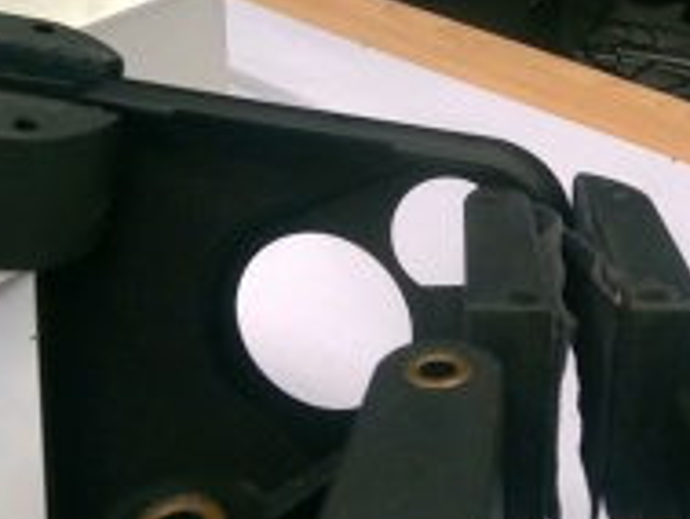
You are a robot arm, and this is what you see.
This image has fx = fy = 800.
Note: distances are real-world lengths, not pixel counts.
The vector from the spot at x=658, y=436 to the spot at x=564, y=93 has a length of 429 mm.
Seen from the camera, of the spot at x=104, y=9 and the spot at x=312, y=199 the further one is the spot at x=104, y=9.
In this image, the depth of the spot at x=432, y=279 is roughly 332 mm.
